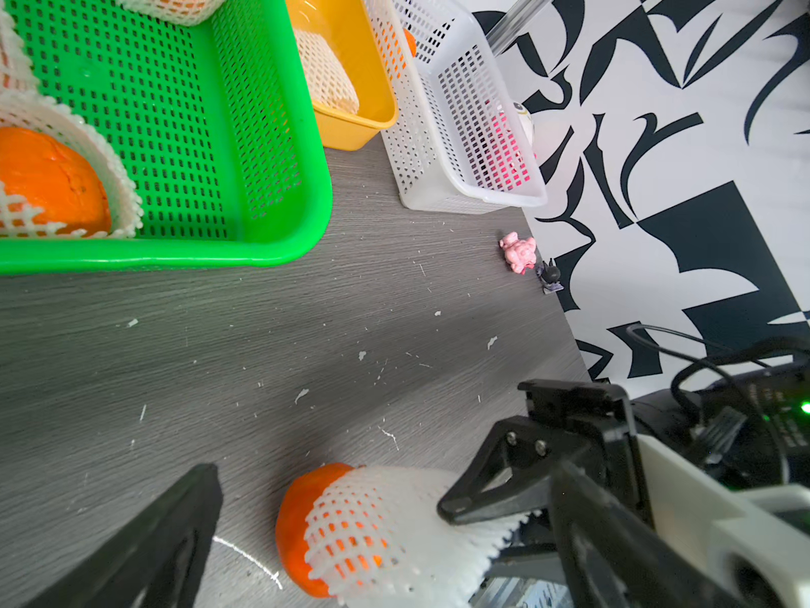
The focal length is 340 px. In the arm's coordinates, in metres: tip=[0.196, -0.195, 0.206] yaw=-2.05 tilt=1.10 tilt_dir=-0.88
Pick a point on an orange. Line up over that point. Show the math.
Orange: at (40, 169)
Where the gripper would land: (204, 485)
Error right in the picture ≈ -0.123 m
Error up in the picture ≈ 0.129 m
Picture right, in the arm's axes = (cos(yaw), sin(yaw)) = (cos(-2.05), sin(-2.05)) = (-0.461, -0.887)
Picture up, in the arm's axes = (-sin(yaw), cos(yaw)) = (0.887, -0.461)
Move = error right * picture right + error up * picture up = -0.123 * (-0.461, -0.887) + 0.129 * (0.887, -0.461) = (0.171, 0.050) m
Target = tip + move = (0.196, -0.195) + (0.171, 0.050) = (0.367, -0.145) m
Length of the move = sqrt(0.171^2 + 0.050^2) = 0.178 m
Lined up before moving (within 0.02 m)? 0.178 >= 0.02, so no
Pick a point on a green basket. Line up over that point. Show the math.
Green basket: at (196, 98)
Where the gripper would land: (204, 485)
Error right in the picture ≈ -0.077 m
Error up in the picture ≈ 0.294 m
Picture right, in the arm's axes = (cos(yaw), sin(yaw)) = (cos(-2.05), sin(-2.05)) = (-0.461, -0.887)
Picture up, in the arm's axes = (-sin(yaw), cos(yaw)) = (0.887, -0.461)
Move = error right * picture right + error up * picture up = -0.077 * (-0.461, -0.887) + 0.294 * (0.887, -0.461) = (0.296, -0.067) m
Target = tip + move = (0.196, -0.195) + (0.296, -0.067) = (0.492, -0.262) m
Length of the move = sqrt(0.296^2 + (-0.067)^2) = 0.303 m
Lined up before moving (within 0.02 m)? 0.303 >= 0.02, so no
